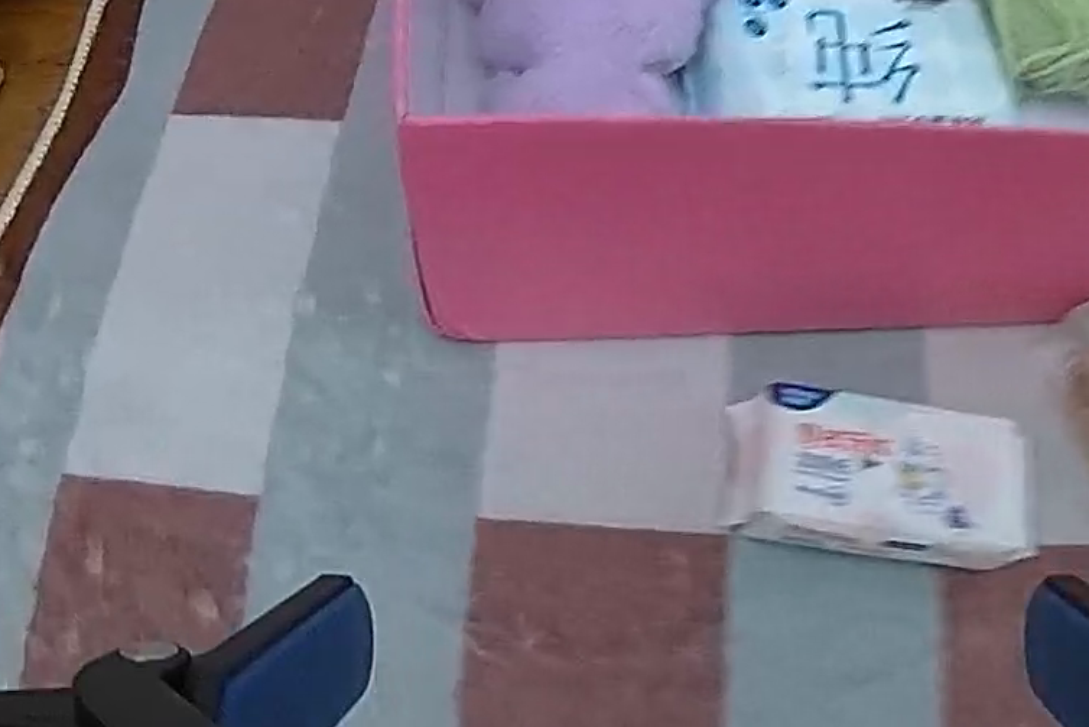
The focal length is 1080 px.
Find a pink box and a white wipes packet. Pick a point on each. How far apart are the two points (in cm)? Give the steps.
Pink box: at (822, 226), depth: about 28.0 cm
White wipes packet: at (873, 492), depth: about 29.4 cm
Offset across the image: about 7.3 cm
Depth offset = 29.4 - 28.0 = 1.4 cm
Distance = sqrt(offset across the image^2 + depth offset^2) = sqrt(7.3^2 + 1.4^2) = 7.4 cm
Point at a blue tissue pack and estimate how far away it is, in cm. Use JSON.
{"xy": [857, 61], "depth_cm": 36.7}
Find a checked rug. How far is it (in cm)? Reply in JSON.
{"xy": [243, 253], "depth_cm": 32.4}
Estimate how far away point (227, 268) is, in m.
0.321
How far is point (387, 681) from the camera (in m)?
0.271
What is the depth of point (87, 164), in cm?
33.2
